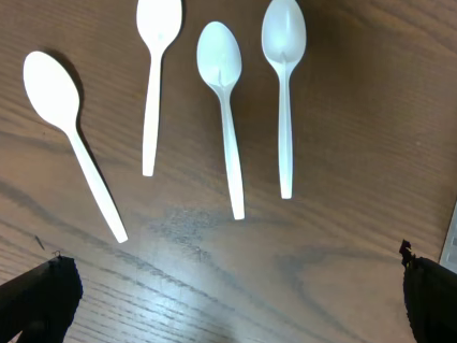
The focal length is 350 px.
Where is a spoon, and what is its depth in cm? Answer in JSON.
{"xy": [49, 86], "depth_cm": 28.2}
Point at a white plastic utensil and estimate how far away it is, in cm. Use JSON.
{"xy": [160, 3], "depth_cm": 29.0}
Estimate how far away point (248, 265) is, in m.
0.286
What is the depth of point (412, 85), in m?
0.300
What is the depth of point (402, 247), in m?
0.291
